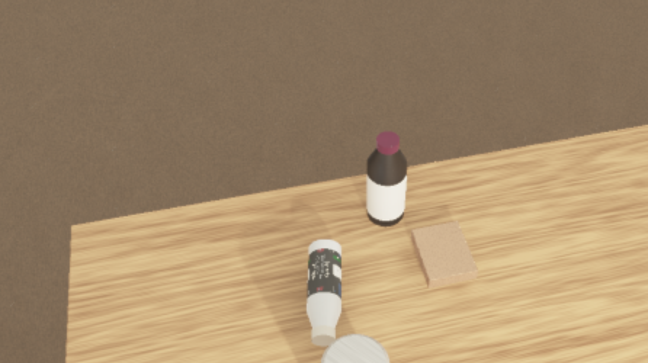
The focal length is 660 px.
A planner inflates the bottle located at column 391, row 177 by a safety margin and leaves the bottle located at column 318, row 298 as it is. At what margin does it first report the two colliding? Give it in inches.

2.9 in.

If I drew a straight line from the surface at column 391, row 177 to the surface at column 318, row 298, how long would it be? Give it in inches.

7.2 in.

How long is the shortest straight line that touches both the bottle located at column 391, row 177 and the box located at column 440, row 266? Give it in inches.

1.3 in.

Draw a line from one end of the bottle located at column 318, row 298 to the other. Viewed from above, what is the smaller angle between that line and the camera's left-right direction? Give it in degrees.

89°.

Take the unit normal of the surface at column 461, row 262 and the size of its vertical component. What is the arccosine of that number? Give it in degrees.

0°.

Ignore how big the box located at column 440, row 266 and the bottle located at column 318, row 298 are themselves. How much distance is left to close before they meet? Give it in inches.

4.0 in.

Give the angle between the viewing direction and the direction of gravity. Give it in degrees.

41°.

